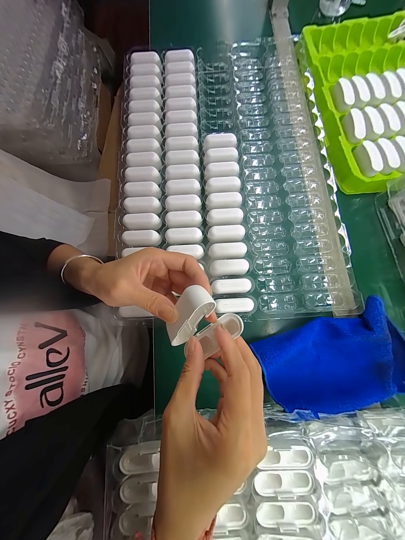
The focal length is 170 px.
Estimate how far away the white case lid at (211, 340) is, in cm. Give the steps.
Endpoints: (201, 347), (241, 318)
Physical size ≈ 4.7 cm
Apparent size = √((241 − 201)² + (347 − 318)²) = 49 px
Distance from the camera = focal length × physical size ÷ apparent size = 170 × 4.7 ÷ 49 = 16.3 cm
